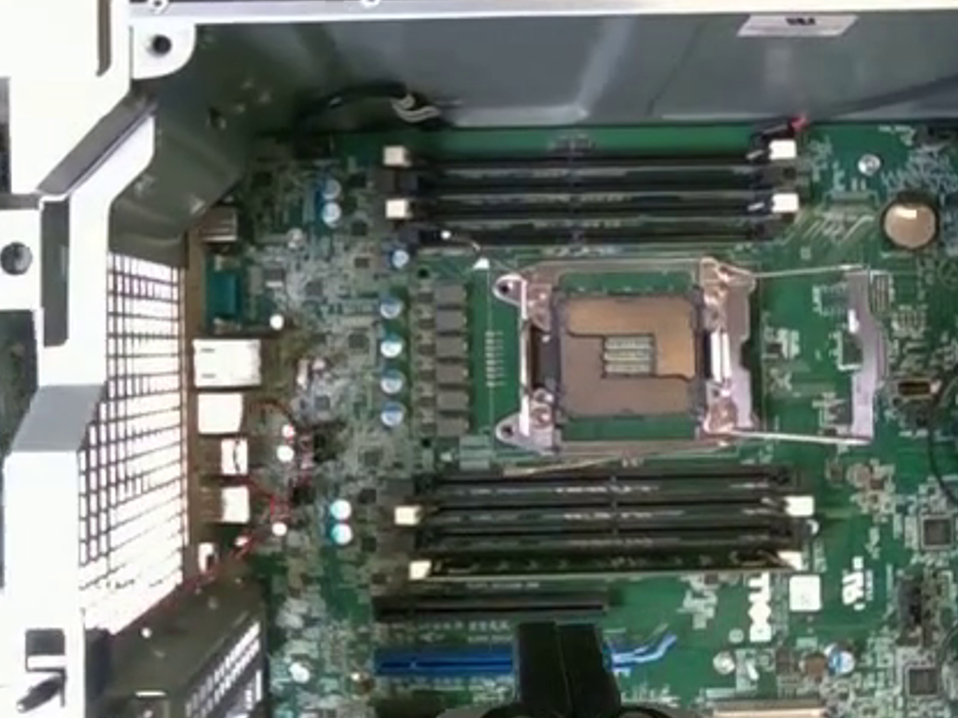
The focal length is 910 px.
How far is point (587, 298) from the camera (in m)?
0.36
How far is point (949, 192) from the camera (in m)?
0.36
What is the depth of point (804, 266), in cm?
35.8
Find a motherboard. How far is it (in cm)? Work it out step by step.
Position in the image: (601, 377)
Edge pixels: (204, 453), (922, 453)
Size in the image = 922 - 204 = 718 px
Actual size: about 27.7 cm
Depth = focal length * actual size / size in the image = 910 * 27.7 / 718 = 35.1 cm
